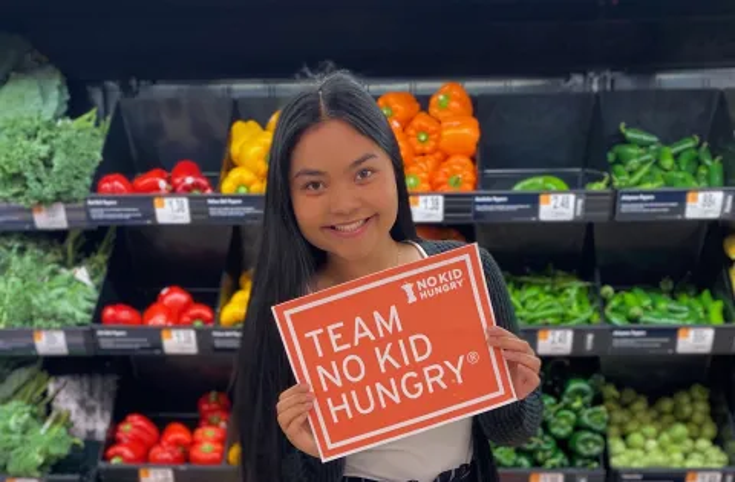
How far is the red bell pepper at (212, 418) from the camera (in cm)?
285.0
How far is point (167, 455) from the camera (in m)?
2.69
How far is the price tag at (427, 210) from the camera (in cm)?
227.9
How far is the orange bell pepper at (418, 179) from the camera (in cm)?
242.2
